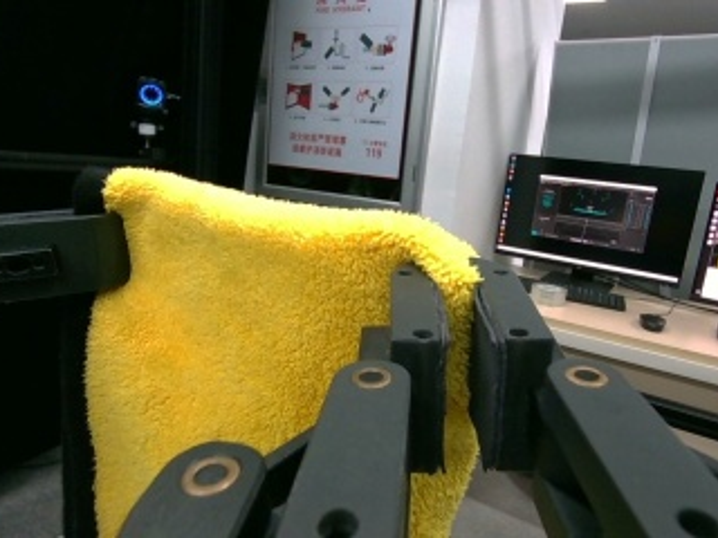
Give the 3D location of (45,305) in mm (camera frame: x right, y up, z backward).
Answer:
(-923, -110, -1535)

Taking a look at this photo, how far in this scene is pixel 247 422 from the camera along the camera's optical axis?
0.539 feet

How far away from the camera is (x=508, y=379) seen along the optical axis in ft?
0.255

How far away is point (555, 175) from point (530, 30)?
506 mm

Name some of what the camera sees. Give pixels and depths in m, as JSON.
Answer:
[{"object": "towel", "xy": [243, 337], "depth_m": 0.163}]

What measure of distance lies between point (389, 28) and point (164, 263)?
1.380 metres

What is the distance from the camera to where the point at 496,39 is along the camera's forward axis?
1.386m

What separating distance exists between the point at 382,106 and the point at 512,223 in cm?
63.1

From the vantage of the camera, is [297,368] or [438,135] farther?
[438,135]

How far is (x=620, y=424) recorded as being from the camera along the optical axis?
2.29 inches

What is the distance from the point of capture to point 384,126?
1.424 metres

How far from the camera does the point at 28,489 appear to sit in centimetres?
160.4

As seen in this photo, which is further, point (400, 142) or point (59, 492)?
point (59, 492)

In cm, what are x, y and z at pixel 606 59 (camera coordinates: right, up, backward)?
(86.8, 73.5, -162.1)

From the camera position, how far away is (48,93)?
1256 millimetres

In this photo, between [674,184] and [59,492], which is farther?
[59,492]

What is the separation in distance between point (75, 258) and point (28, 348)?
164.6 centimetres

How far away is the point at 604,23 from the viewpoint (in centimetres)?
300.9
